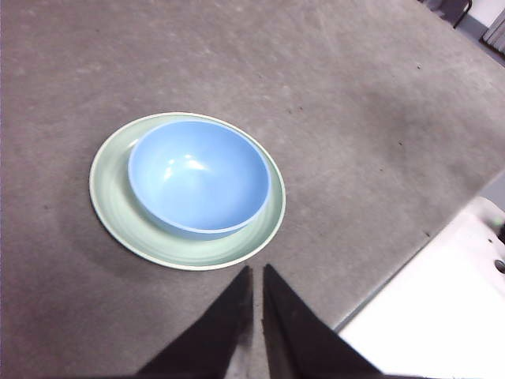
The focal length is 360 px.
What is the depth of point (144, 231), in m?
0.355
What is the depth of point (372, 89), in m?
0.633
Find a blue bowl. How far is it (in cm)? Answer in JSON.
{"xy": [199, 175], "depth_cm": 40.7}
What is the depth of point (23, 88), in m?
0.417
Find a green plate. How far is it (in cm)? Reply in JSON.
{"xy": [120, 212], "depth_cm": 36.0}
